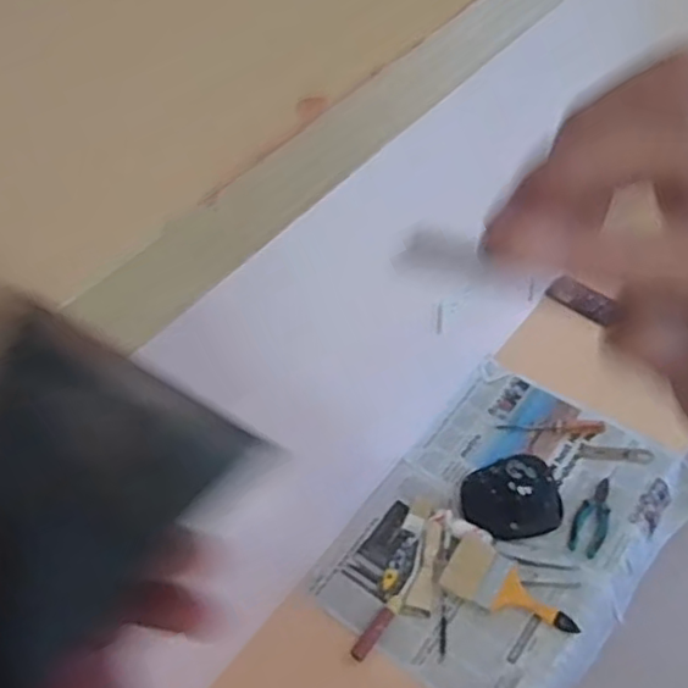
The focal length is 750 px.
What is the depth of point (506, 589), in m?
1.23
